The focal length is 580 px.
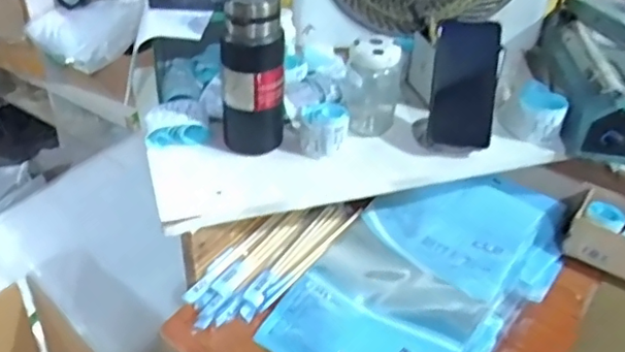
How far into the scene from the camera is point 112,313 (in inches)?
35.84

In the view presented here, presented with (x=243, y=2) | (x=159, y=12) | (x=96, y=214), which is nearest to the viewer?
(x=243, y=2)

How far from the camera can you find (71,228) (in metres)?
1.008

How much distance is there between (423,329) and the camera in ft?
2.354

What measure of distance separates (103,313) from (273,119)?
42.6 centimetres

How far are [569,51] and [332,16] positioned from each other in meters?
0.348

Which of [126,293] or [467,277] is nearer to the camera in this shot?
[467,277]

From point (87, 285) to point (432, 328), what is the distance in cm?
55.1

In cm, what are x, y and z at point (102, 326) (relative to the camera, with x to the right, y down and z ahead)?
(-32.7, 23.5, 89.3)

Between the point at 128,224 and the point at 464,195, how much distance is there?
0.550 metres

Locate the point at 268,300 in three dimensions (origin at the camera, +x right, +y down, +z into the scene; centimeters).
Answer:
(-5.5, 14.9, 72.0)

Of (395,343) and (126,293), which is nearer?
(395,343)

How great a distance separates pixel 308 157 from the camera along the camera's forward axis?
2.562 ft

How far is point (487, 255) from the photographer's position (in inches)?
31.72

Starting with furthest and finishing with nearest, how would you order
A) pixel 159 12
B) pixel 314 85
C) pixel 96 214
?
pixel 96 214 → pixel 314 85 → pixel 159 12

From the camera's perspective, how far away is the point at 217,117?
814 millimetres

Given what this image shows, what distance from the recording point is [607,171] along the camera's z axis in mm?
825

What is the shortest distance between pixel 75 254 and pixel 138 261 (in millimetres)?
118

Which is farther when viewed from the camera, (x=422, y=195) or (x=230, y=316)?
(x=422, y=195)

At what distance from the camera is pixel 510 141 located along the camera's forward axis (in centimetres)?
83.8

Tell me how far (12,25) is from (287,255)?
97.8cm

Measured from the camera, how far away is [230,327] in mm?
700

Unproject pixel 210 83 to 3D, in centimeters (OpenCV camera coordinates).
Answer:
(-14.7, -13.4, 82.6)
